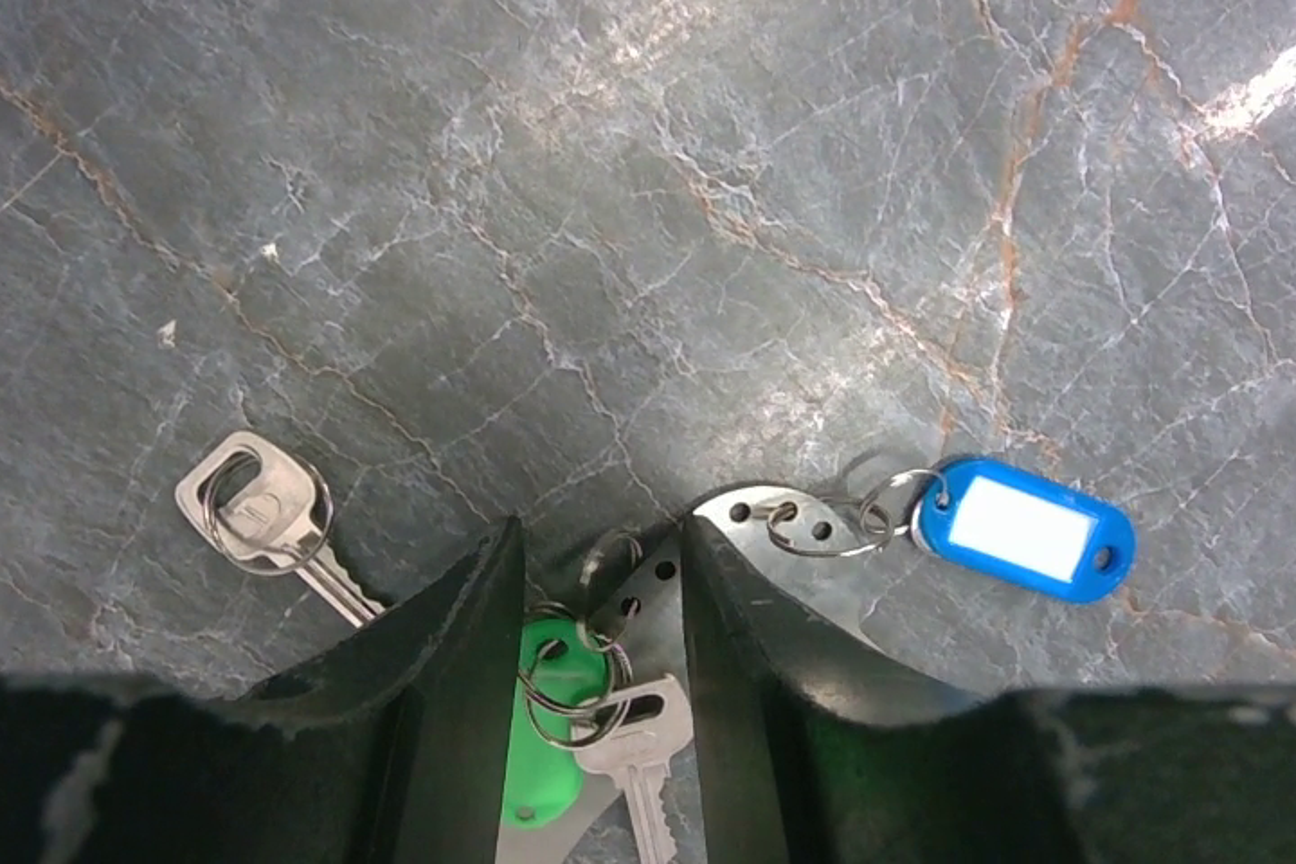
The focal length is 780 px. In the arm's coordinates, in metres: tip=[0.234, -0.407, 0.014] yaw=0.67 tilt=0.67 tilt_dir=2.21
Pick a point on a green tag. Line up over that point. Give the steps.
Green tag: at (542, 782)
Going straight down, the gripper lands at: (599, 524)
Gap right in the picture ≈ -0.012 m
Gap up in the picture ≈ -0.051 m
Picture right, in the arm's axes = (cos(yaw), sin(yaw)) = (cos(0.67), sin(0.67)) = (0.784, 0.621)
Picture up, in the arm's axes = (-sin(yaw), cos(yaw)) = (-0.621, 0.784)
Move = gap right × picture right + gap up × picture up = -0.012 × (0.784, 0.621) + (-0.051) × (-0.621, 0.784) = (0.022, -0.047) m
Goal = tip + move = (0.234, -0.407) + (0.022, -0.047) = (0.256, -0.454) m
Distance to move = √(0.022² + (-0.047)²) = 0.052 m
Lined up to begin with (within 0.02 m)? 0.052 ≥ 0.02, so no
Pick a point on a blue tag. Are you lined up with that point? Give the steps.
Blue tag: at (1014, 526)
Going straight down, the gripper lands at: (599, 524)
Gap right in the picture ≈ 0.083 m
Gap up in the picture ≈ -0.002 m
Picture right, in the arm's axes = (cos(yaw), sin(yaw)) = (cos(0.67), sin(0.67)) = (0.784, 0.621)
Picture up, in the arm's axes = (-sin(yaw), cos(yaw)) = (-0.621, 0.784)
Move = gap right × picture right + gap up × picture up = 0.083 × (0.784, 0.621) + (-0.002) × (-0.621, 0.784) = (0.066, 0.050) m
Goal = tip + move = (0.234, -0.407) + (0.066, 0.050) = (0.300, -0.357) m
Distance to move = √(0.066² + 0.050²) = 0.083 m
Lined up (within 0.02 m)? 0.083 ≥ 0.02, so no
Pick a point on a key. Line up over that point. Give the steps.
Key: at (632, 755)
Going straight down, the gripper lands at: (599, 524)
Gap right in the picture ≈ 0.006 m
Gap up in the picture ≈ -0.050 m
Picture right, in the arm's axes = (cos(yaw), sin(yaw)) = (cos(0.67), sin(0.67)) = (0.784, 0.621)
Picture up, in the arm's axes = (-sin(yaw), cos(yaw)) = (-0.621, 0.784)
Move = gap right × picture right + gap up × picture up = 0.006 × (0.784, 0.621) + (-0.050) × (-0.621, 0.784) = (0.036, -0.035) m
Goal = tip + move = (0.234, -0.407) + (0.036, -0.035) = (0.270, -0.442) m
Distance to move = √(0.036² + (-0.035)²) = 0.050 m
Lined up to begin with (within 0.02 m)? 0.050 ≥ 0.02, so no
